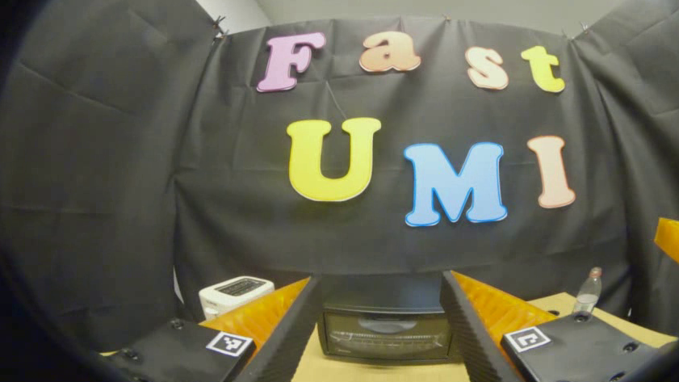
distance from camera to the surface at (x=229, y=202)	93.7cm.
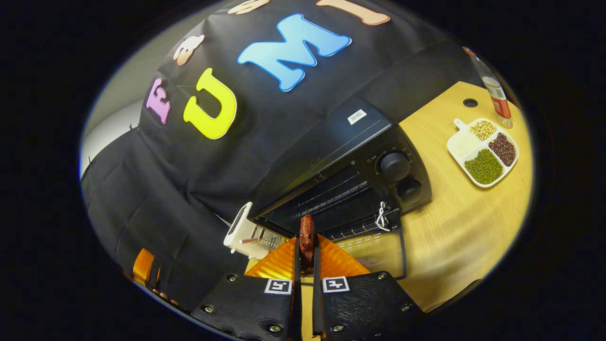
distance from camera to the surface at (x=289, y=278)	6.6cm.
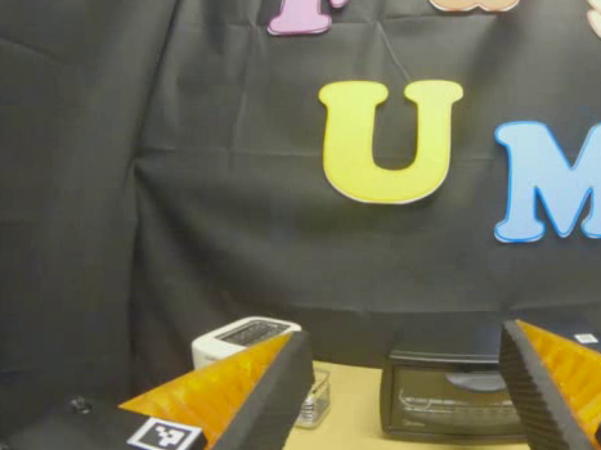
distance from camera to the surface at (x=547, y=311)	80.0cm.
